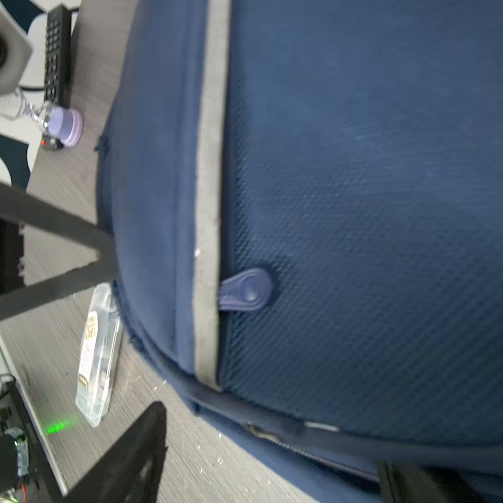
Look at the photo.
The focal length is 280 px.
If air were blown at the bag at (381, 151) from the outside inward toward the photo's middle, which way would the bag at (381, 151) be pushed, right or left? left
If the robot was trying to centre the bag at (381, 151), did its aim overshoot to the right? no
